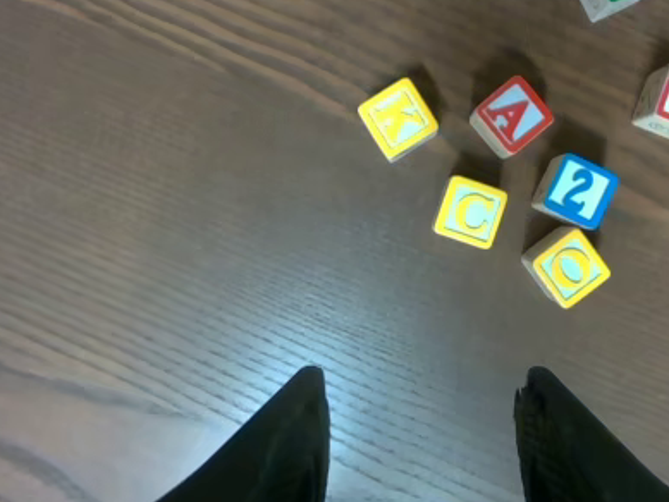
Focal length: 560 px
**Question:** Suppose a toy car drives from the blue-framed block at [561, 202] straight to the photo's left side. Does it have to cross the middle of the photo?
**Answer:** Yes

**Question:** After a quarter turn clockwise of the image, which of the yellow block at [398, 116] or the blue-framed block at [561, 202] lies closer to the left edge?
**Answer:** The blue-framed block

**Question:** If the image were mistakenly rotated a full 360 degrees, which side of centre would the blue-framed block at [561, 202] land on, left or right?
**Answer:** Right

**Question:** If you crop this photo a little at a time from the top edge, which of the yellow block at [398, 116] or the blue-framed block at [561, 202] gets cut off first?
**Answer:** The yellow block

